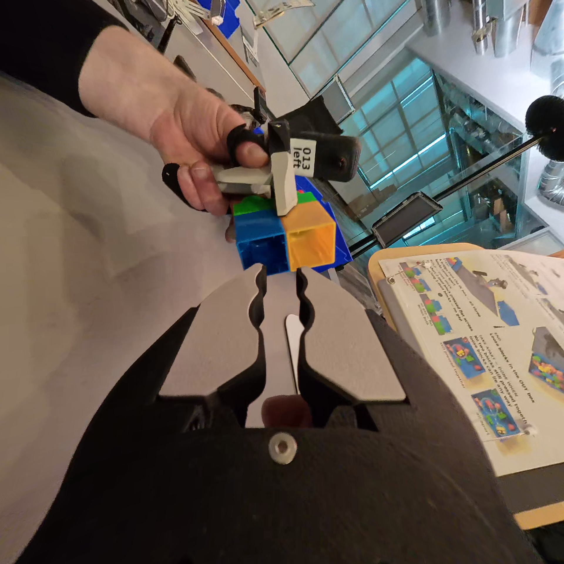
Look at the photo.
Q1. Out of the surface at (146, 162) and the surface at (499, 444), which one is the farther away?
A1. The surface at (146, 162)

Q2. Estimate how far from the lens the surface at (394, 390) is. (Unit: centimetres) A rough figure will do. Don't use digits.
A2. Seven centimetres

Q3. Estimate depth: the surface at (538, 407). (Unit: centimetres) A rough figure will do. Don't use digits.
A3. Twenty-seven centimetres

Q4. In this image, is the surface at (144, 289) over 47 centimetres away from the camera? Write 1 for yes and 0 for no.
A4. 0

